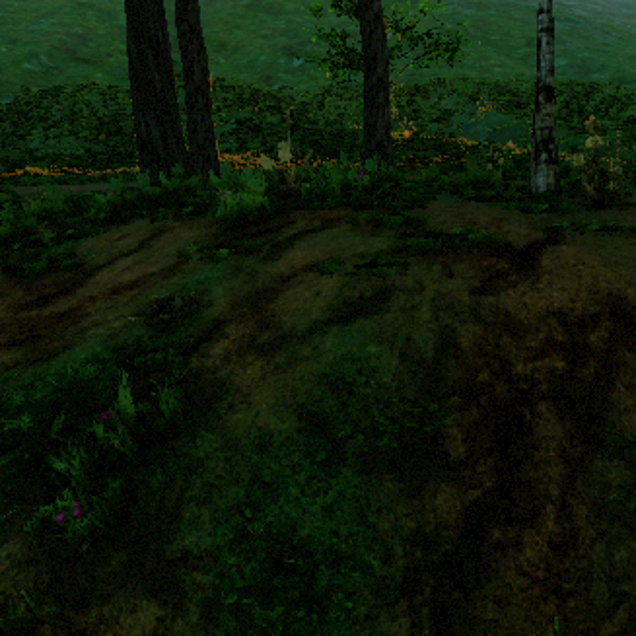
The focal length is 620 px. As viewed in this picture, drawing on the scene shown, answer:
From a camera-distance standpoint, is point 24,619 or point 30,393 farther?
point 30,393

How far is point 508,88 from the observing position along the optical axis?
32.4 m

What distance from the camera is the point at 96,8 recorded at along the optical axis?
49.5 m

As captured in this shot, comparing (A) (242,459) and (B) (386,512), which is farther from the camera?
(A) (242,459)

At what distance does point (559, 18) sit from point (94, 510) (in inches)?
2450

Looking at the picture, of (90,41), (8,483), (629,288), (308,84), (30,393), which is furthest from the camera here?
(90,41)

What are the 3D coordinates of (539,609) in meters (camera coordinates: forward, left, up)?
(2.96, -1.12, -1.48)

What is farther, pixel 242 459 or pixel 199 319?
pixel 199 319

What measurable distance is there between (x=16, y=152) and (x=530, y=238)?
2521 cm

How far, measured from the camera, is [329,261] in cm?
495

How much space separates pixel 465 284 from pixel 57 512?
9.09 feet

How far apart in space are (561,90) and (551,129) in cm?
2793

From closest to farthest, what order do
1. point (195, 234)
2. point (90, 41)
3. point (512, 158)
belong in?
point (195, 234)
point (512, 158)
point (90, 41)

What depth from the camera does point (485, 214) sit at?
5.98 m

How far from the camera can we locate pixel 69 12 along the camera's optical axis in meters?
48.4

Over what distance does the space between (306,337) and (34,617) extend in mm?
2012

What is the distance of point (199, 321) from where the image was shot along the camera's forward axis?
15.5 ft

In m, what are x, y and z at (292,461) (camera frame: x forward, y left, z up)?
(3.47, 0.11, -0.79)

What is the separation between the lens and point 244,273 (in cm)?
528

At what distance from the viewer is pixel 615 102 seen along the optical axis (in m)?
28.5

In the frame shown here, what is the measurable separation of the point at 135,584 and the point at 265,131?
86.3ft

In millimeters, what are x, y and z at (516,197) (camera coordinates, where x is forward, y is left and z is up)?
(7054, -2348, 1421)

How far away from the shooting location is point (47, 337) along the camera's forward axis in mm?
5500
